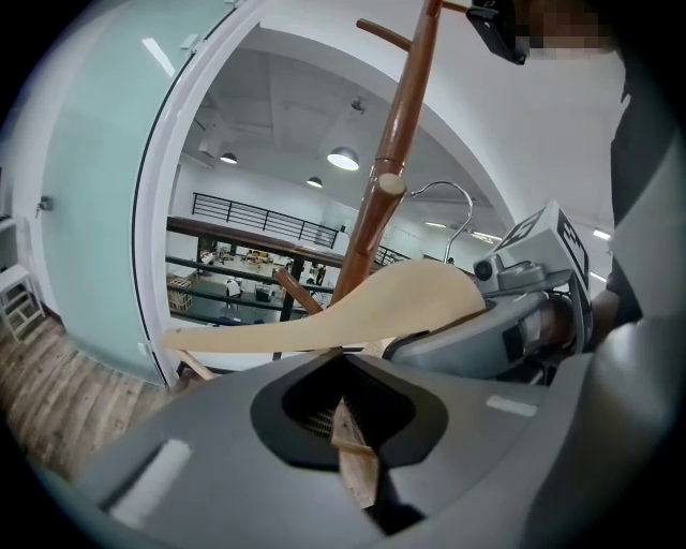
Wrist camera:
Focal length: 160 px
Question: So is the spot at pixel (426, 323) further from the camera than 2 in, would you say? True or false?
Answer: True

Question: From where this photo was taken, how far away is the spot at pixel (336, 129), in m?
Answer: About 3.348 m.

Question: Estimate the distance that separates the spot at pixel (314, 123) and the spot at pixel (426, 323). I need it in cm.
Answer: About 510.6 cm, straight-line.

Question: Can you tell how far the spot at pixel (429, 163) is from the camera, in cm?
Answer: 341.1 cm, roughly.

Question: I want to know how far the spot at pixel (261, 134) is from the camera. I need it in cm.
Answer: Roughly 390.5 cm.

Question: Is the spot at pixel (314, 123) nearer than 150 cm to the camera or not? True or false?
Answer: False

